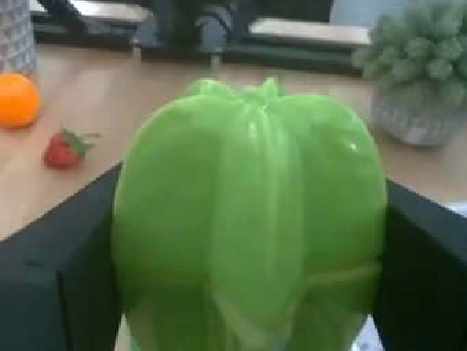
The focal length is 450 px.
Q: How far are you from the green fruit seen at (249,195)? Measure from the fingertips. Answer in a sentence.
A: Measured from the fingertips, the green fruit seen at (249,195) is 0.037 m away.
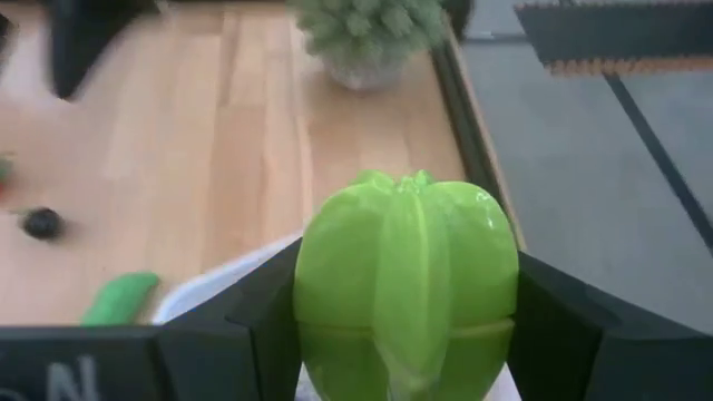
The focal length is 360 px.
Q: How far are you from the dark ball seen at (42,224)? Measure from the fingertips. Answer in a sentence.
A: Measured from the fingertips, the dark ball seen at (42,224) is 0.308 m away.
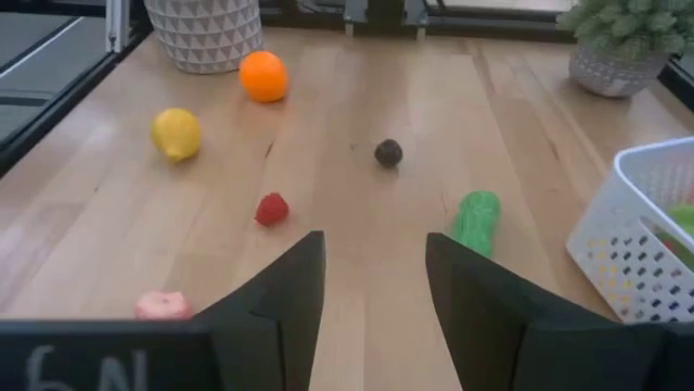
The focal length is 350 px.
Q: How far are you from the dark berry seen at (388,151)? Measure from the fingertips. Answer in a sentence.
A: Measured from the fingertips, the dark berry seen at (388,151) is 0.226 m away.
